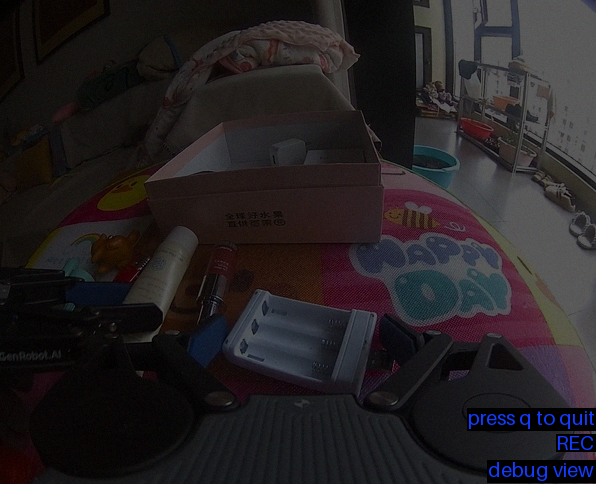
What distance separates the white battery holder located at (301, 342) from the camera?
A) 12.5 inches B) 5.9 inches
B)
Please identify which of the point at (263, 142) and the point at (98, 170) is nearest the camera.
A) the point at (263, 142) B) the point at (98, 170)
A)
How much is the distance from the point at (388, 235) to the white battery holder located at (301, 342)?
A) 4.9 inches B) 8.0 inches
A)
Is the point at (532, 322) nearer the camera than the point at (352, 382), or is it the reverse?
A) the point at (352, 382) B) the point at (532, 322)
A)
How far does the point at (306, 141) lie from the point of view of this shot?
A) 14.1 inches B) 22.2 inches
A)
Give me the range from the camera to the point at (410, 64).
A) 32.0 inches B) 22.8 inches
A)
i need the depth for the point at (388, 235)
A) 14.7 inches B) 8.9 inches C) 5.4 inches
B)
